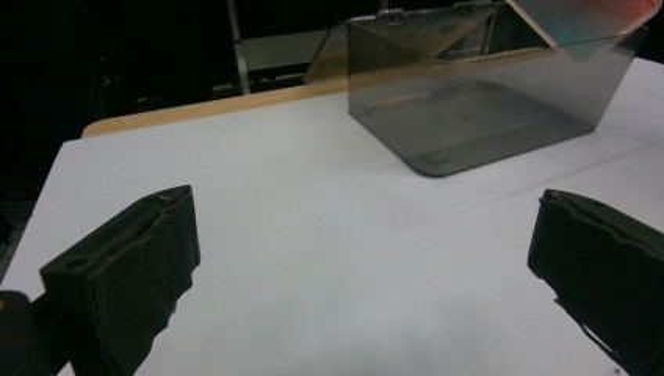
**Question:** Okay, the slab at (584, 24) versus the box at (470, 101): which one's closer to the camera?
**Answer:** The box.

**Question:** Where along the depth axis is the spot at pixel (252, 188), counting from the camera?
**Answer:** 28.6 cm.

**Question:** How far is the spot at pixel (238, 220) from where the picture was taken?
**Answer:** 25.6 cm.

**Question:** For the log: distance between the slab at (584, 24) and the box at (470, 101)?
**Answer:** 16.5 cm.

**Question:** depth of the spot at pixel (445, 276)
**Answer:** 21.0 cm.

